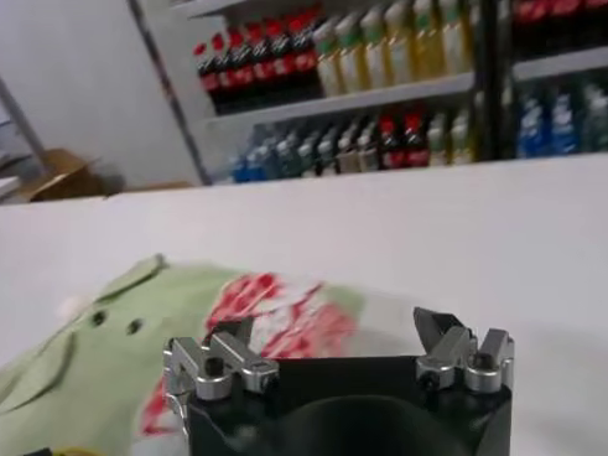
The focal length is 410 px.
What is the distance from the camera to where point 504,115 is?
102.9 cm

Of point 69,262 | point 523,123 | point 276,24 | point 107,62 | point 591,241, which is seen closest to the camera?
point 591,241

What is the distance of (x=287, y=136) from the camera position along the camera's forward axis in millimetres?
1506

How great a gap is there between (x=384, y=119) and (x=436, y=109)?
182 millimetres

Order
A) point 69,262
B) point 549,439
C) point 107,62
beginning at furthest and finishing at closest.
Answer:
point 107,62, point 69,262, point 549,439

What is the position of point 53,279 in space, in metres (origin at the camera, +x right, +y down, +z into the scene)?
(-0.326, 0.067, 0.550)

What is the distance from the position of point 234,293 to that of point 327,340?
4.78 inches

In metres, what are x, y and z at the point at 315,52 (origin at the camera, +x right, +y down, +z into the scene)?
(0.035, -0.524, 1.232)

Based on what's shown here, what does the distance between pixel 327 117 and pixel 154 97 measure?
1.207 m

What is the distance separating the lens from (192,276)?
0.449 m

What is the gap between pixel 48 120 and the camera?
2.679 metres

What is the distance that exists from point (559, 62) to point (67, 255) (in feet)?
3.691

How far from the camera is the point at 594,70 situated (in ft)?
3.729

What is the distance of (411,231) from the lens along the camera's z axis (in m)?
0.409

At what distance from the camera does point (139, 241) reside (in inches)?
22.48

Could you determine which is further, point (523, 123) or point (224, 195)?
point (523, 123)

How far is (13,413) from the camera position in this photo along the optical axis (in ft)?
1.145

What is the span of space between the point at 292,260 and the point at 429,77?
92.4 cm

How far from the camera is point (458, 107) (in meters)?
1.305

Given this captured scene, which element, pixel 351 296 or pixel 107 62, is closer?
pixel 351 296

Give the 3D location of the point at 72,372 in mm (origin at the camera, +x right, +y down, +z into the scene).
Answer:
(-205, 128, 371)

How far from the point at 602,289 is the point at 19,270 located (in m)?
0.703
